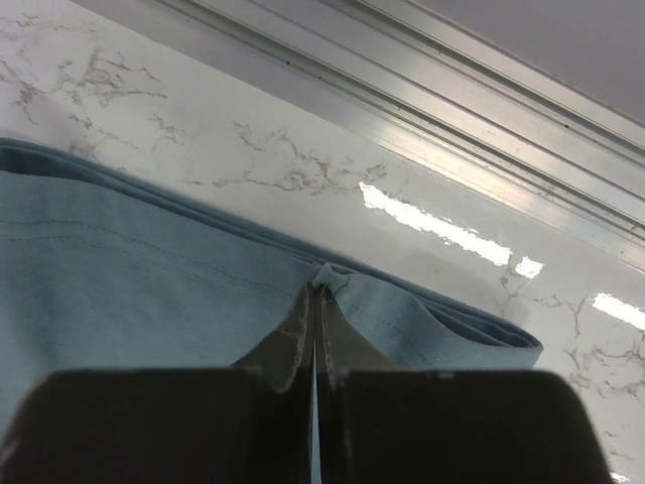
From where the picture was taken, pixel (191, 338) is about 169 millimetres away.
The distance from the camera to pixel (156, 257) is 160 millimetres.
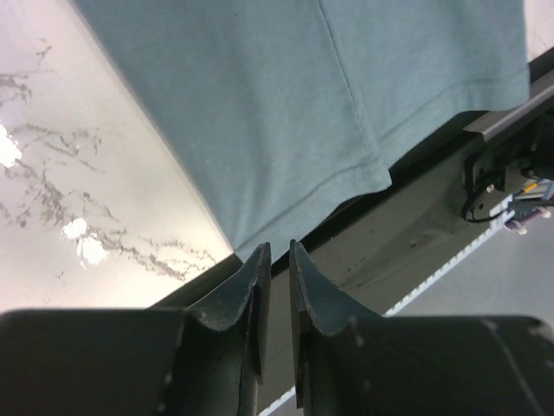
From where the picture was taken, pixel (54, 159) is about 147 millimetres away.
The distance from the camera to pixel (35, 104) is 137 millimetres.
